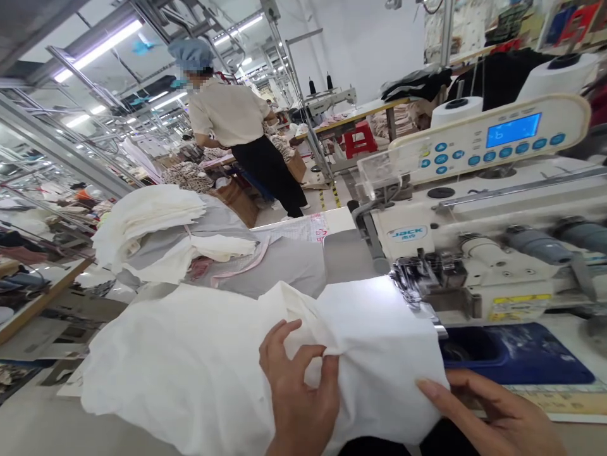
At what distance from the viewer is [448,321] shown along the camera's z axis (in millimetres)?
253

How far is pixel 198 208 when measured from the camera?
1.797ft

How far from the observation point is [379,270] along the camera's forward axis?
20.5 cm

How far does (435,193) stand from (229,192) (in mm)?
1829

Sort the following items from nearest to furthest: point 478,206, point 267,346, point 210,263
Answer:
point 478,206, point 267,346, point 210,263

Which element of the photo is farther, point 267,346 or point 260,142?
point 260,142

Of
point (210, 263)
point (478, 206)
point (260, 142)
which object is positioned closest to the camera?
point (478, 206)

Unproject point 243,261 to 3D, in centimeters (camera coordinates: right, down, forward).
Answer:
(-16.9, 12.6, 55.8)

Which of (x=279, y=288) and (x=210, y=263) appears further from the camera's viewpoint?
(x=210, y=263)

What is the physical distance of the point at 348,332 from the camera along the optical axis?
0.23 m

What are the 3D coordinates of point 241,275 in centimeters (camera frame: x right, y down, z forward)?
(-16.4, 16.4, 51.7)

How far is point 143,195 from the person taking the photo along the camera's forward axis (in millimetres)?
479

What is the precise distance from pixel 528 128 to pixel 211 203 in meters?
0.64

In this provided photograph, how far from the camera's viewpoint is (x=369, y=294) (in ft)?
0.83

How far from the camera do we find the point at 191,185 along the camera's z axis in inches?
69.29

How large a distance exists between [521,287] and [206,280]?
607 mm

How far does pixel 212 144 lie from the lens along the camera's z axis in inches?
50.41

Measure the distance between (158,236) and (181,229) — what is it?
0.179 feet

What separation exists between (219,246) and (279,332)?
339 mm

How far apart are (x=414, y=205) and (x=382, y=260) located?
75 mm

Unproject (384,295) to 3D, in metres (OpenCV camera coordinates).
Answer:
(0.099, 0.109, 0.246)

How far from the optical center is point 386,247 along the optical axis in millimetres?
197
